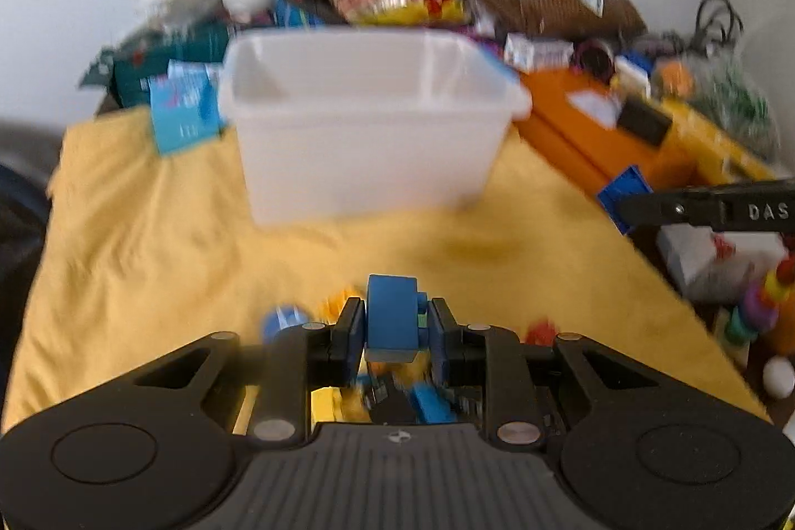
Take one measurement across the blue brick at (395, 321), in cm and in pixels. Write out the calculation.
True size ≈ 3.1 cm
Opposite edges: (395, 362), (397, 276)
Size in the image = √((397 - 395)² + (362 - 276)²) = 86 px
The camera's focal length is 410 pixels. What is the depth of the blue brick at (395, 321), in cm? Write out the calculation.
Distance from the camera = focal length × true size / size in the image = 410 × 3.1 / 86 = 14.8 cm
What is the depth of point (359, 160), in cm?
36.2
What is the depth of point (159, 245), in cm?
34.4
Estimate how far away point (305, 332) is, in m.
0.100
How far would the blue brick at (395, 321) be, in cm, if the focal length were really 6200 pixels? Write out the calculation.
Distance from the camera = focal length × true size / size in the image = 6200 × 3.1 / 86 = 223.5 cm
